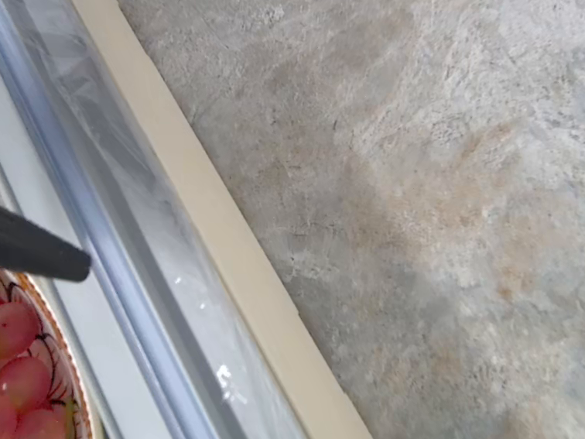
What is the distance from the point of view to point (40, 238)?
0.113 m

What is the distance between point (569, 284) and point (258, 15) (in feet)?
0.509

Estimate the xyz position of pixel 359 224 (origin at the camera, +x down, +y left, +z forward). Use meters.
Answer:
(0.001, -0.025, 0.199)

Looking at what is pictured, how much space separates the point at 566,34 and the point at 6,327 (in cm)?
22.6

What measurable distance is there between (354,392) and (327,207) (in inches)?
2.53

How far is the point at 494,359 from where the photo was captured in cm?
18.3

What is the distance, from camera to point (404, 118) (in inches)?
7.86

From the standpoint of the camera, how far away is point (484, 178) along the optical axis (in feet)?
0.625

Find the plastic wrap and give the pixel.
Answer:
(145,178)

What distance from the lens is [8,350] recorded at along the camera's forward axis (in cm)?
18.5

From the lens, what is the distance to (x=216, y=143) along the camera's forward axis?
0.704 feet

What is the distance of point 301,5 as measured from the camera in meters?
0.214

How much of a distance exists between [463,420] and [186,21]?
0.607ft

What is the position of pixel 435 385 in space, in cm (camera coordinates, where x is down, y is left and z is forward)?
(5.4, -5.0, 18.7)

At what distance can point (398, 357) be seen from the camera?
0.624ft
